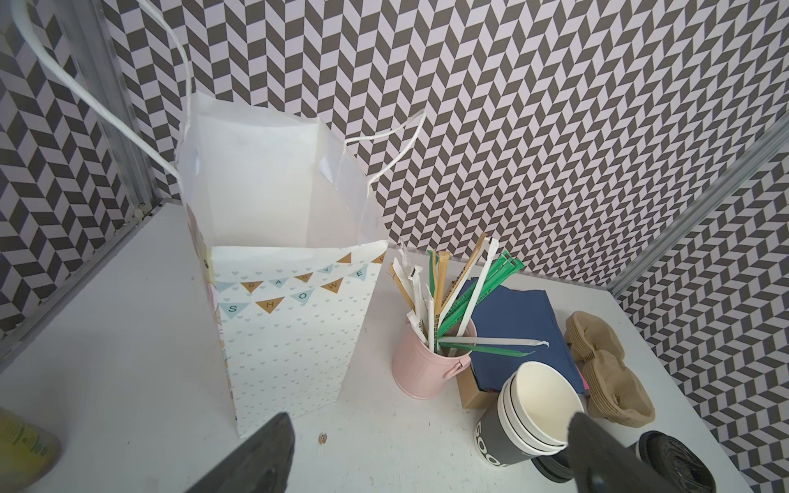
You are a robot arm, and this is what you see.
**Question:** Is the bag seen at [278, 256] on the gripper's line, within 4 cm? Reply YES or NO.
**Answer:** NO.

**Question:** What distance along the pointing axis separates the jaws from the bag seen at [278, 256], in cm?
**Answer:** 9.1 cm.

